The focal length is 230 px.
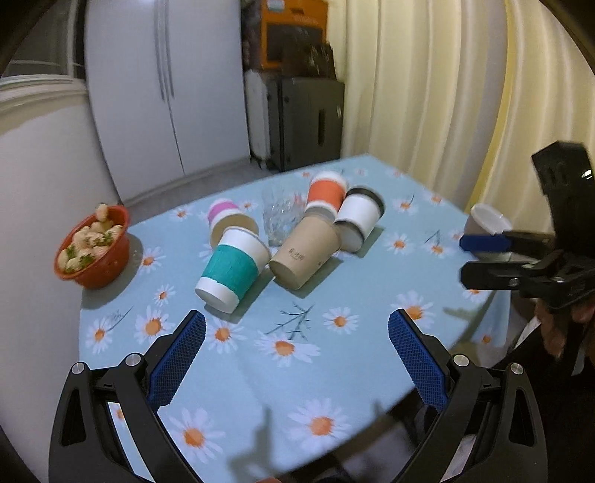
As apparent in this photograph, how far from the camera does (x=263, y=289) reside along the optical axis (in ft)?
0.995

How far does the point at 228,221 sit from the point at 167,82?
135.0cm

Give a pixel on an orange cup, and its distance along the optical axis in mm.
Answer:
(326, 194), 371 mm

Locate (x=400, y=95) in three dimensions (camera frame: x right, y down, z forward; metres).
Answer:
(0.493, -0.741, 0.853)

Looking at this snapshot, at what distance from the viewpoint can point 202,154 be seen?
54.61 inches

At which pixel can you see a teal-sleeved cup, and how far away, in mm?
[234,270], 257 mm

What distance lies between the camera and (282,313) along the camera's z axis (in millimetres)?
277

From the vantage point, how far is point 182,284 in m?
0.306

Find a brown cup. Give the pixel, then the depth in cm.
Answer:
(305, 252), 27.9 cm

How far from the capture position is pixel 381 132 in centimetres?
105.4

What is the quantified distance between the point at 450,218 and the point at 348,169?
288 mm

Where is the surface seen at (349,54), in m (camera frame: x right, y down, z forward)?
(0.278, -1.059, 0.893)

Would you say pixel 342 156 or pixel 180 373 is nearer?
pixel 180 373

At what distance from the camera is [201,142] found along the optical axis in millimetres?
1334

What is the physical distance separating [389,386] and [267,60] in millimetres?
1458

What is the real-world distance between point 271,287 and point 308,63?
3.919 ft

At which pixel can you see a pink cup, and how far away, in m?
(226, 219), 0.304 m

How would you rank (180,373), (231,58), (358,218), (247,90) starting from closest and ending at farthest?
(180,373) → (358,218) → (231,58) → (247,90)

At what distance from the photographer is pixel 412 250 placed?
353 millimetres

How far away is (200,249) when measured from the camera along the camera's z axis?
358 millimetres

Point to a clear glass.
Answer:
(281, 215)

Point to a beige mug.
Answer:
[485, 223]

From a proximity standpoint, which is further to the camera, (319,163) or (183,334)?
(319,163)
